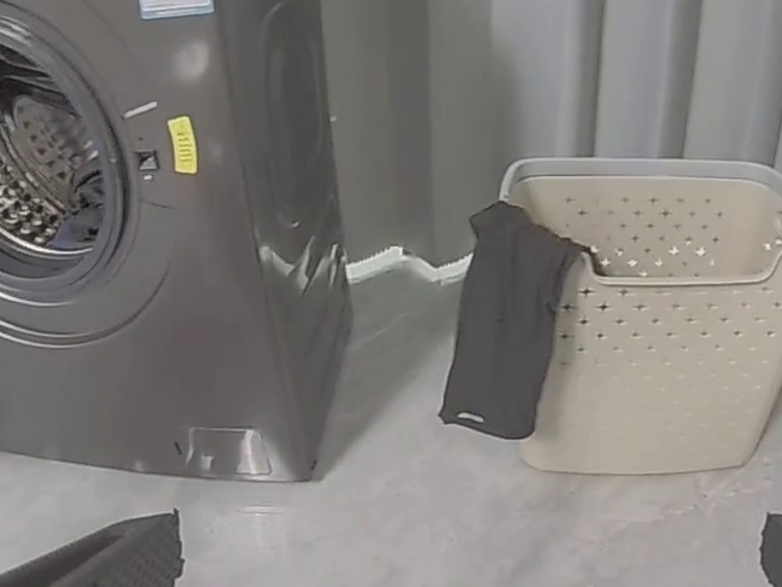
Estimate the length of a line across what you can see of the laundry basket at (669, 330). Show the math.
True span ≈ 42.2 cm
Opposite edges: (669, 162), (669, 471)
Span in pixels = 471 - 162 = 309 px
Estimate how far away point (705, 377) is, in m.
0.70
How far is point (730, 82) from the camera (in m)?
1.13
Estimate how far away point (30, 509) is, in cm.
71.0
